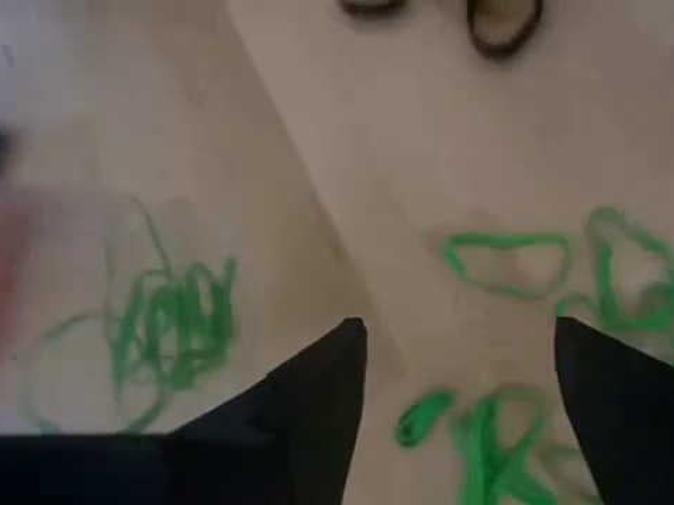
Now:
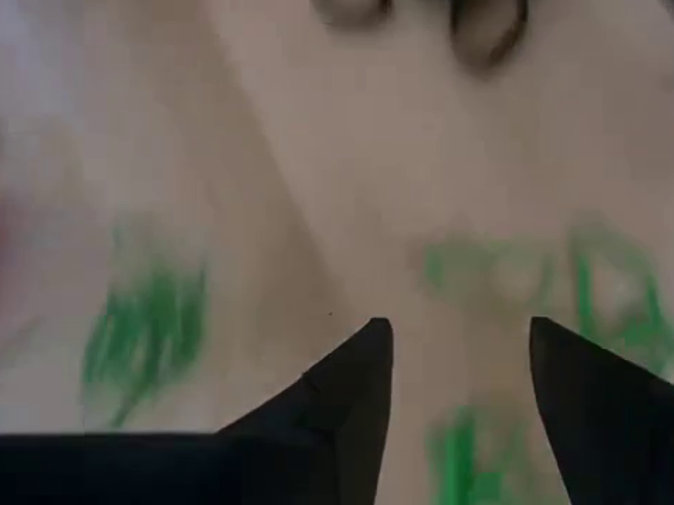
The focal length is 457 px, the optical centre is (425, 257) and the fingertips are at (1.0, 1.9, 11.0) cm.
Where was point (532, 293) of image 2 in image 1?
[553, 278]
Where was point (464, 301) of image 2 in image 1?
[484, 288]
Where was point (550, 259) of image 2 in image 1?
[570, 245]
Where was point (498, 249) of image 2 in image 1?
[517, 235]
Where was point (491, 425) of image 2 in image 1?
[515, 410]
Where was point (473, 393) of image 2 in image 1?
[495, 378]
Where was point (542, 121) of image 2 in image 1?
[558, 110]
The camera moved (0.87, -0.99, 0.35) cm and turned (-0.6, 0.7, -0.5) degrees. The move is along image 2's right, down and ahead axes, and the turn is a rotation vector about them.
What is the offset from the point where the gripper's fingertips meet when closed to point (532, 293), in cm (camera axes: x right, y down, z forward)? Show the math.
In image 1: (553, 278)
Lens distortion: small
Corrected for the turn = (553, 278) rotated by (0.6, -0.7, 0.5) degrees = (547, 274)
Disparity in y = 274 - 293 = -19 px
Pixels from centre = 274 - 257 = 17 px
Depth = (focal length * move down - pixels from centre * move ahead) / disparity = (457 * (-0.99) - 17 * 0.35) / (-19) = (-452.43 - 5.95) / (-19) = -458.38 / (-19) = 24.1 cm
Right of the camera = (x - centre x) * depth / focal length = (532 - 425) * 24.1 / 457 = 5.6 cm
Down from the camera = (y - centre y) * depth / focal length = (293 - 257) * 24.1 / 457 = 1.9 cm
From the fingertips = (right, down, depth) - fingertips = (5.6, 1.9, 24.1) - (1.0, 1.9, 11.0) = (4.6, 0.0, 13.1) cm
Between the fingers? no
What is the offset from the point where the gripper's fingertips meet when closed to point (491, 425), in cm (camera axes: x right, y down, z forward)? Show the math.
In image 1: (515, 410)
Lens distortion: small
Corrected for the turn = (515, 410) rotated by (0.6, -0.7, 0.5) degrees = (508, 405)
Disparity in y = 405 - 425 = -20 px
Pixels from centre = 405 - 257 = 148 px
Depth = (focal length * move down - pixels from centre * move ahead) / disparity = (457 * (-0.99) - 148 * 0.35) / (-20) = (-452.43 - 51.8) / (-20) = -504.23 / (-20) = 25.2 cm
Right of the camera = (x - centre x) * depth / focal length = (491 - 425) * 25.2 / 457 = 3.6 cm
Down from the camera = (y - centre y) * depth / focal length = (425 - 257) * 25.2 / 457 = 9.3 cm
From the fingertips = (right, down, depth) - fingertips = (3.6, 9.3, 25.2) - (1.0, 1.9, 11.0) = (2.6, 7.4, 14.2) cm
Between the fingers? no
